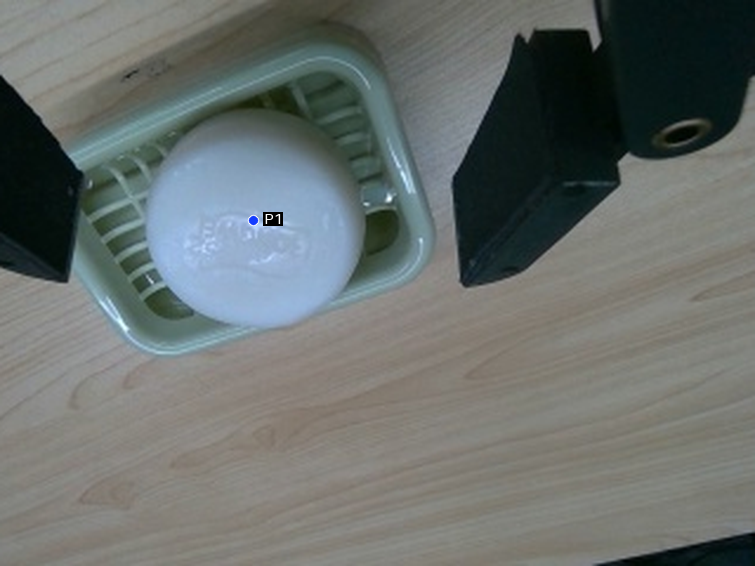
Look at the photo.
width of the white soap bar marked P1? About 6.2cm.
